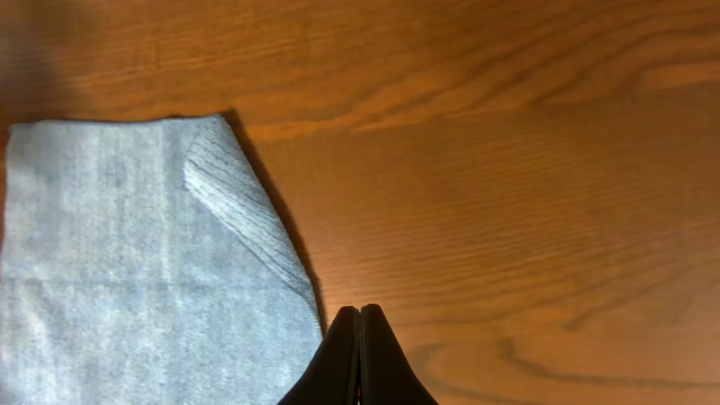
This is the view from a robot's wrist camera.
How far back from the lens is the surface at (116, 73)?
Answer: Roughly 332 mm from the viewpoint.
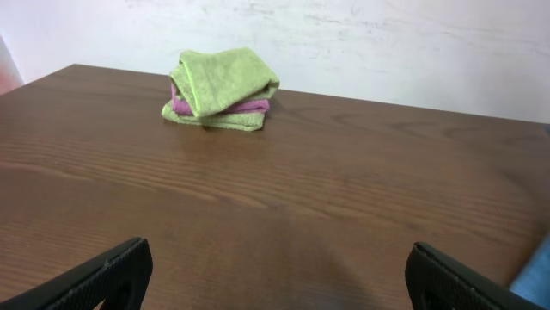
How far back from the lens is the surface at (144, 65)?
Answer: Roughly 664 mm from the viewpoint.
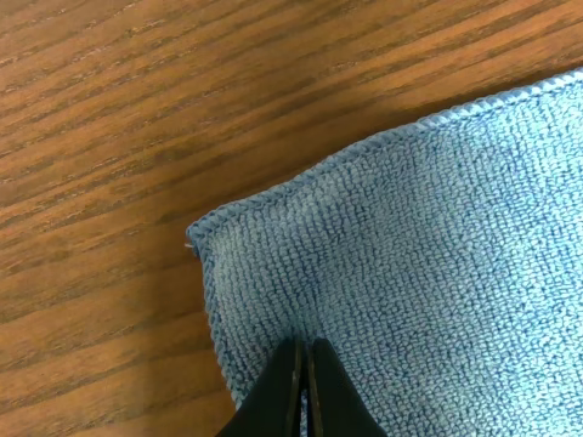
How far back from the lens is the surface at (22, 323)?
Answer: Roughly 103 mm from the viewpoint.
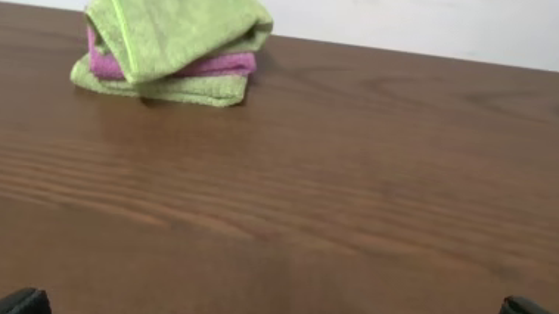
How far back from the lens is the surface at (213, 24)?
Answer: Roughly 448 mm from the viewpoint.
